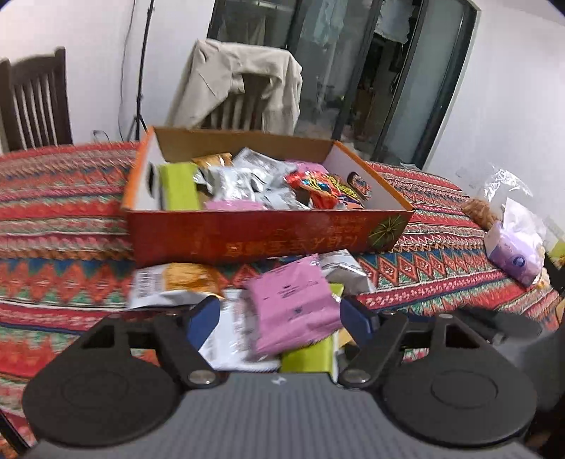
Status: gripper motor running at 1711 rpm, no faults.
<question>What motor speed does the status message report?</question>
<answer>1711 rpm</answer>
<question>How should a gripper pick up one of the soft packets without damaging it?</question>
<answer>Grip it gently so that the packaging isn't crushed or torn.</answer>
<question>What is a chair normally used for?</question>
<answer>Sitting on</answer>
<question>Tell me the distance from the viewpoint to the shallow red cardboard box at (261, 233). (Unit: meters) Format: JSON</question>
<answer>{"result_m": 0.244}</answer>
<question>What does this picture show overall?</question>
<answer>A dark gripper reaches over a table with a patterned cloth, where colourful packets lie in and around an open box.</answer>
<question>Is the red-and-yellow wrapper at (324, 186) nearer to the camera than the pink flat snack packet at (292, 304), or the other way round? Format: JSON</question>
<answer>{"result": "pink flat snack packet"}</answer>
